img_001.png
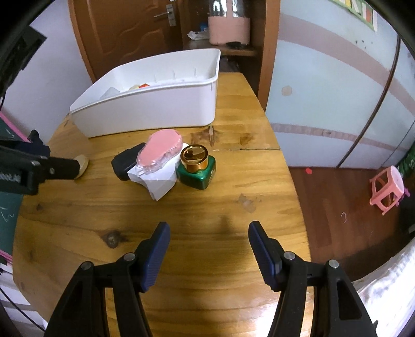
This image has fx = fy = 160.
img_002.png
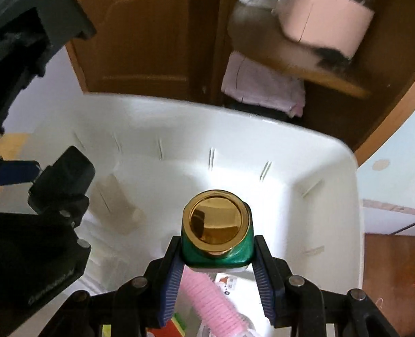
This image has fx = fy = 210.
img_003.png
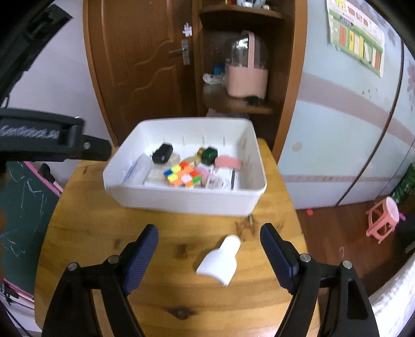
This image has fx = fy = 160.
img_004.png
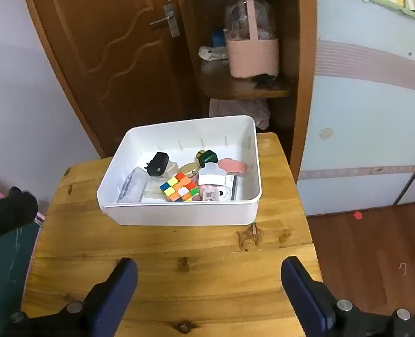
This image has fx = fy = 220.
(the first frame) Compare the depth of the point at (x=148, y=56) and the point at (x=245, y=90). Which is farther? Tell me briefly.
I'd go with the point at (x=148, y=56).

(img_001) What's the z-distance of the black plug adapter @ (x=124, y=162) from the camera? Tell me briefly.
The black plug adapter @ (x=124, y=162) sits about 18.9 cm away.

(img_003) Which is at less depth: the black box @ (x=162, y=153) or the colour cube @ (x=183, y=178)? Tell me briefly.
The colour cube is in front.

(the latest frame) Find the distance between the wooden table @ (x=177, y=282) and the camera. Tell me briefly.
The camera is 33.7 cm from the wooden table @ (x=177, y=282).

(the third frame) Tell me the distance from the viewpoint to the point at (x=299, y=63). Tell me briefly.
The camera is 33.7 cm from the point at (x=299, y=63).

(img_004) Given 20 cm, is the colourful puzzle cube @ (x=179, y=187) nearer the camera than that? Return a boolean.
false

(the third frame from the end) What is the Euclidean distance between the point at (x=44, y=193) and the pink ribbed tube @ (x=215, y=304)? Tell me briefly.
Straight line: 14.5 cm.

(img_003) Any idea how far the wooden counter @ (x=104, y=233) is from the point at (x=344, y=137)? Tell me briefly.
Around 97.6 cm, point to point.

